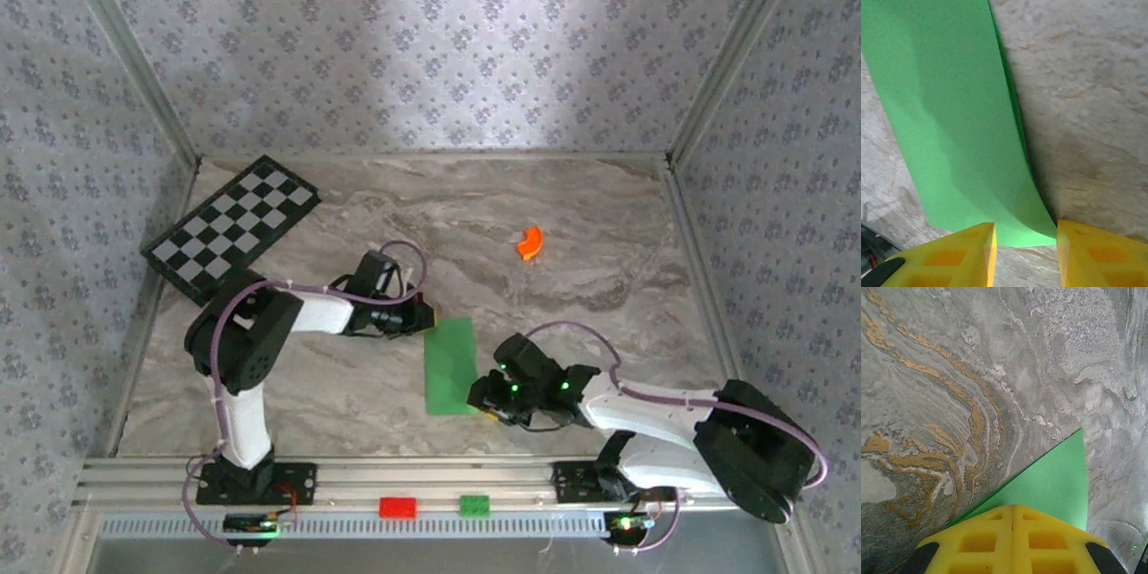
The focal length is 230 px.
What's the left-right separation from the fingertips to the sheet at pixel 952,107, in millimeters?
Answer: left by 32 millimeters
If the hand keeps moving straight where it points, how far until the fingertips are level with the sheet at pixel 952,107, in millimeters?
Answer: 30 millimeters
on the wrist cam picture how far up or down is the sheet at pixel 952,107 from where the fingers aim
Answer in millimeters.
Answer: up by 42 millimeters
